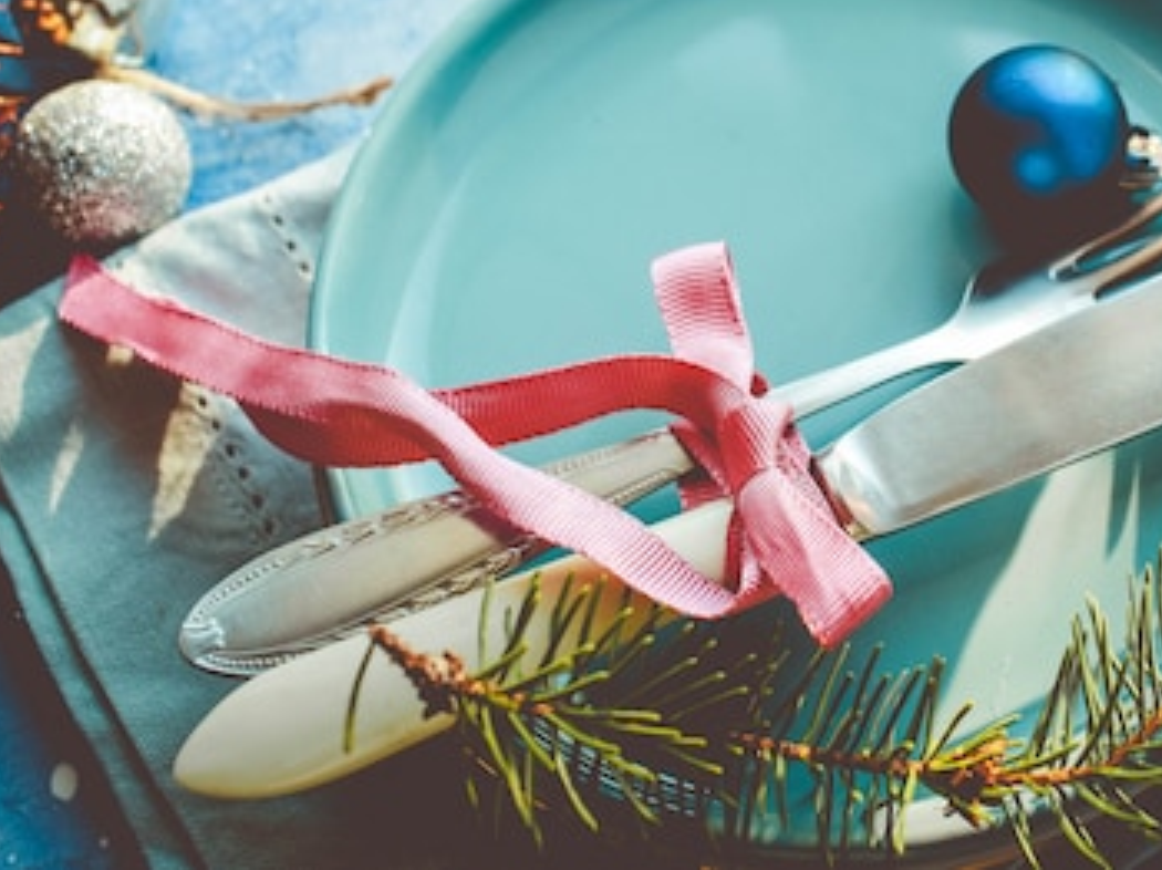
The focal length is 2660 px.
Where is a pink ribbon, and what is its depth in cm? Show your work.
Location: (539, 406)
Endpoints: (61, 307), (884, 572)
Apparent size = sqrt((884 - 61)^2 + (572 - 307)^2) = 865 px
Physical size ≈ 13.1 cm
Depth = focal length * physical size / apparent size = 2660 * 13.1 / 865 = 40.3 cm
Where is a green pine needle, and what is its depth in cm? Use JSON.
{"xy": [888, 728], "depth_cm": 36.6}
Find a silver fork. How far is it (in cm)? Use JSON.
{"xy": [649, 459], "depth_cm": 40.6}
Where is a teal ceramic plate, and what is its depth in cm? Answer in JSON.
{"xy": [801, 187], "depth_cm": 45.2}
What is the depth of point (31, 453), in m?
0.446
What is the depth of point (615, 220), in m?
0.449
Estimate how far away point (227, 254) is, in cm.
46.4
